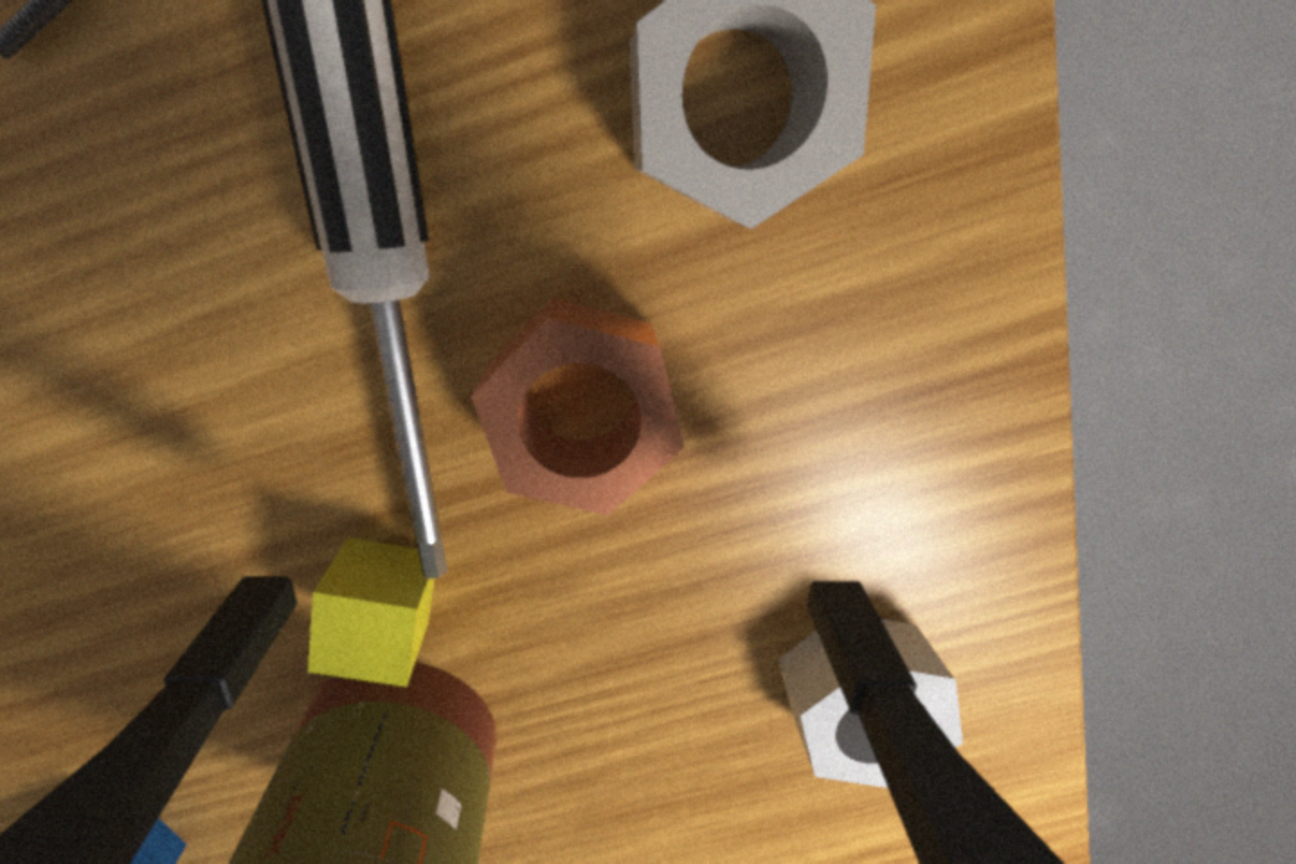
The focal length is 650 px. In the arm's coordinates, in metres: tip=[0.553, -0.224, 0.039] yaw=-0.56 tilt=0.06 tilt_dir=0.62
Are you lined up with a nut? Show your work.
Nut: at (578, 461)
Spot straight below the gripper: (557, 514)
Gap right in the picture ≈ 0.006 m
Gap up in the picture ≈ 0.020 m
Picture right, in the arm's axes = (cos(yaw), sin(yaw)) = (cos(-0.56), sin(-0.56)) = (0.847, -0.531)
Picture up, in the arm's axes = (-sin(yaw), cos(yaw)) = (0.531, 0.847)
Move = gap right × picture right + gap up × picture up = 0.006 × (0.847, -0.531) + 0.020 × (0.531, 0.847) = (0.016, 0.014) m
New position = tip + move = (0.553, -0.224) + (0.016, 0.014) = (0.569, -0.210) m
Distance to move = √(0.016² + 0.014²) = 0.021 m
Lined up (within 0.02 m)? 0.021 ≥ 0.02, so no
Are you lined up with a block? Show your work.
Block: at (369, 612)
Spot straight below the gripper: (557, 514)
Gap right in the picture ≈ -0.041 m
Gap up in the picture ≈ -0.012 m
Picture right, in the arm's axes = (cos(yaw), sin(yaw)) = (cos(-0.56), sin(-0.56)) = (0.847, -0.531)
Picture up, in the arm's axes = (-sin(yaw), cos(yaw)) = (0.531, 0.847)
Move = gap right × picture right + gap up × picture up = -0.041 × (0.847, -0.531) + (-0.012) × (0.531, 0.847) = (-0.041, 0.012) m
New position = tip + move = (0.553, -0.224) + (-0.041, 0.012) = (0.512, -0.212) m
Distance to move = √((-0.041)² + 0.012²) = 0.043 m
Lined up (within 0.02 m)? 0.043 ≥ 0.02, so no
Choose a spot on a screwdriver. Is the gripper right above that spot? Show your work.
Screwdriver: at (362, 197)
Spot straight below the gripper: (557, 514)
Gap right in the picture ≈ -0.032 m
Gap up in the picture ≈ 0.076 m
Picture right, in the arm's axes = (cos(yaw), sin(yaw)) = (cos(-0.56), sin(-0.56)) = (0.847, -0.531)
Picture up, in the arm's axes = (-sin(yaw), cos(yaw)) = (0.531, 0.847)
Move = gap right × picture right + gap up × picture up = -0.032 × (0.847, -0.531) + 0.076 × (0.531, 0.847) = (0.013, 0.081) m
New position = tip + move = (0.553, -0.224) + (0.013, 0.081) = (0.566, -0.143) m
Distance to move = √(0.013² + 0.081²) = 0.082 m
Lined up (within 0.02 m)? 0.082 ≥ 0.02, so no
